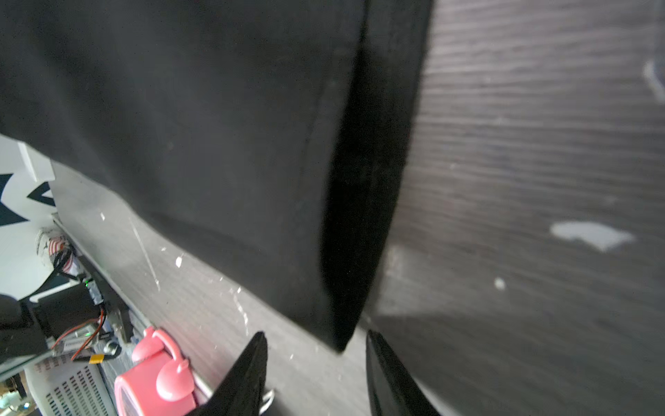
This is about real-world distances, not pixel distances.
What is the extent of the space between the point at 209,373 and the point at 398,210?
0.797 feet

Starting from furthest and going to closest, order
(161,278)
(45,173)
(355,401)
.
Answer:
(45,173)
(161,278)
(355,401)

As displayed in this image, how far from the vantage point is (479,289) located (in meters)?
0.071

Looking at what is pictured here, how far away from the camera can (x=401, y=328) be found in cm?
8.9

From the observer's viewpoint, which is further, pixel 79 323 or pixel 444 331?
pixel 79 323

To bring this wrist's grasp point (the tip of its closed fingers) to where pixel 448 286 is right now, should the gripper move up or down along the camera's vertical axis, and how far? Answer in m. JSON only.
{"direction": "up", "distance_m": 0.027}

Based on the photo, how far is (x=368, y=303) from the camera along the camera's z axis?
0.096 metres

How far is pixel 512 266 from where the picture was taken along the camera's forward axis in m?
0.065

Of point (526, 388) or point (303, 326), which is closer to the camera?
point (526, 388)

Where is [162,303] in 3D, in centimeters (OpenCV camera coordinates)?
(-17.2, 9.5, 25.2)

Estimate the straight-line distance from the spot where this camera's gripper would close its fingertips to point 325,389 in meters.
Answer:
0.048

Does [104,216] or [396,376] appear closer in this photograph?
[396,376]

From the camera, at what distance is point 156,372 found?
250 mm

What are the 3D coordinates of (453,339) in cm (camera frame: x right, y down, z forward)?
(4.5, 4.1, 7.9)

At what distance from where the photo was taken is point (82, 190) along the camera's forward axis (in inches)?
13.49

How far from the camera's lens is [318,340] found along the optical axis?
0.117m

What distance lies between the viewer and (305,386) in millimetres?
134

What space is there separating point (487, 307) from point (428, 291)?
1.7 cm

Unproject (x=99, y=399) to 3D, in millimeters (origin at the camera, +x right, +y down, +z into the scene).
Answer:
(-646, 517, 676)

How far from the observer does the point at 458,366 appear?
8.0 centimetres

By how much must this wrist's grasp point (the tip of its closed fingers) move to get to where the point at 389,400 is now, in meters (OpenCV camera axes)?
(0.020, 0.003, -0.025)

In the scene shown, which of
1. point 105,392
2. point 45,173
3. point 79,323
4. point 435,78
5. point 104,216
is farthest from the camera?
point 105,392

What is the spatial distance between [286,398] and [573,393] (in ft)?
0.465

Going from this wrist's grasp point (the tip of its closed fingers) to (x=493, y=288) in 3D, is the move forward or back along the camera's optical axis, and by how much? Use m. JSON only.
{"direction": "back", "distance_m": 0.027}

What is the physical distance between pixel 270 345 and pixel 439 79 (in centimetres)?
15.4

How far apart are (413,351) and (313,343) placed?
5.3cm
